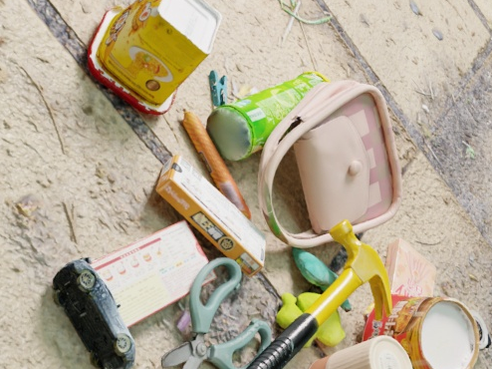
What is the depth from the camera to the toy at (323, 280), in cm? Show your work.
Edges: (292, 255), (348, 299)
Actual span parallel to the image plane ~ 9.1 cm
Span in the image = sqrt((348 - 292)**2 + (299 - 255)**2) = 71 px
Focal length ~ 910 px
Depth = focal length * actual span / span in the image = 910 * 9.1 / 71 = 116.6 cm
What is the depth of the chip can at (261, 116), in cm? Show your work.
Edges: (206, 125), (327, 80)
Actual span parallel to the image plane ~ 16.9 cm
Span in the image = sqrt((327 - 206)**2 + (125 - 80)**2) = 129 px
Depth = focal length * actual span / span in the image = 910 * 16.9 / 129 = 119.2 cm
